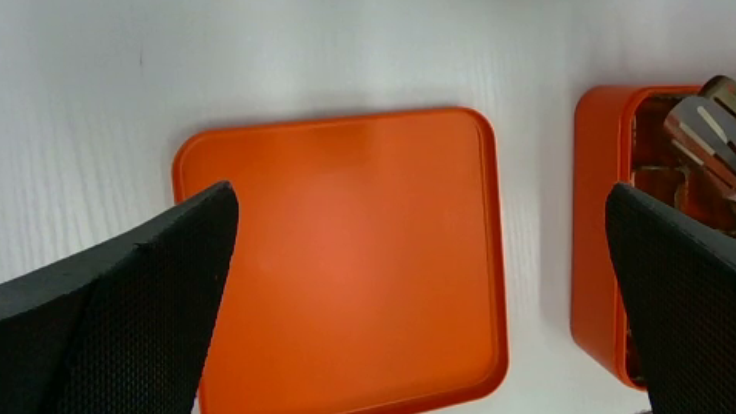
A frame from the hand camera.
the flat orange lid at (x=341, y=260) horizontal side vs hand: left
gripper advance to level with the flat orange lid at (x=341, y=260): 9 centimetres
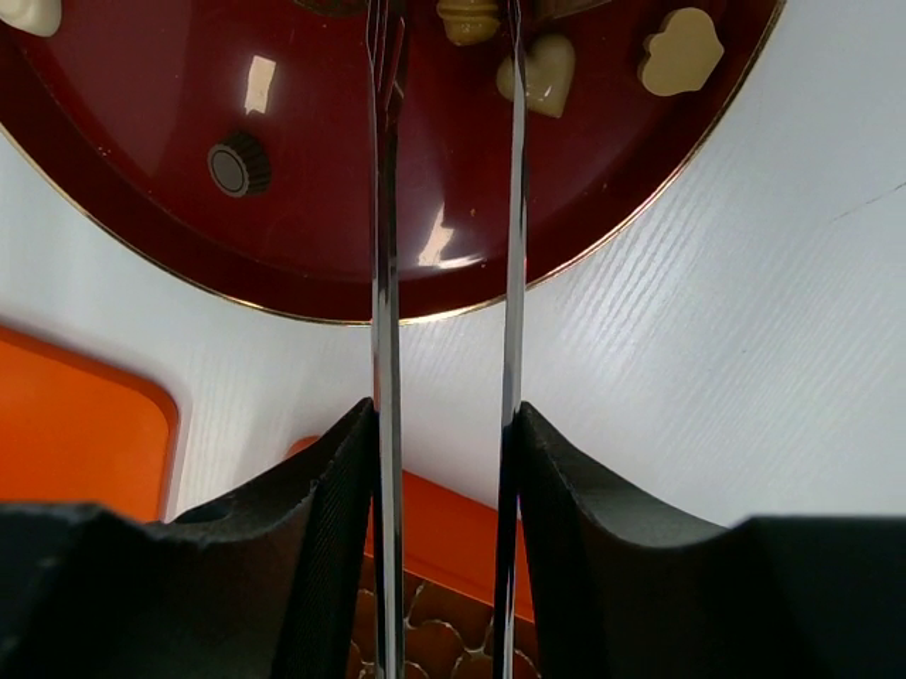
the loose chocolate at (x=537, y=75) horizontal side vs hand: right
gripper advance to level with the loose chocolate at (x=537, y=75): 11 centimetres
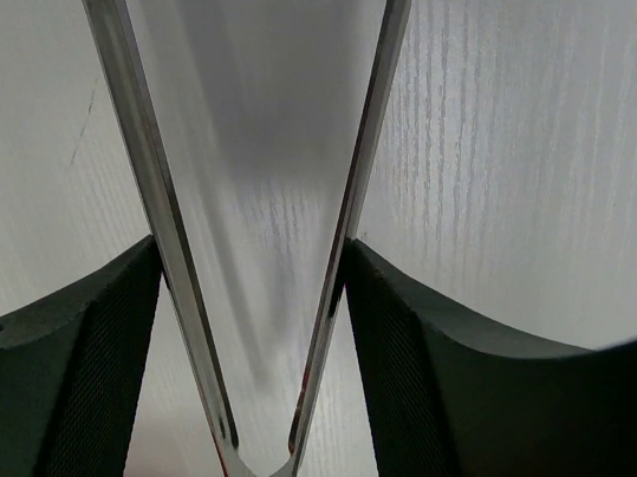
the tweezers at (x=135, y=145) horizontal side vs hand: left
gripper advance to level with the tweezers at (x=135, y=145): 4 centimetres
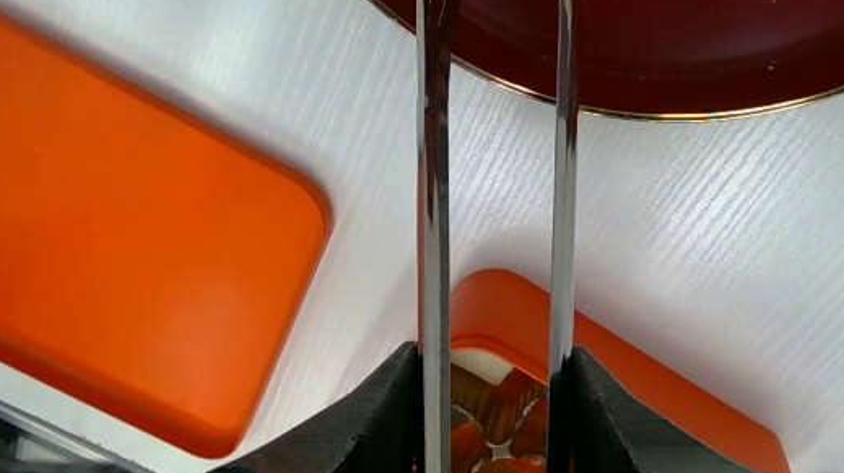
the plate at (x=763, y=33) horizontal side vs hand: right
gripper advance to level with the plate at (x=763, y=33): 12 centimetres
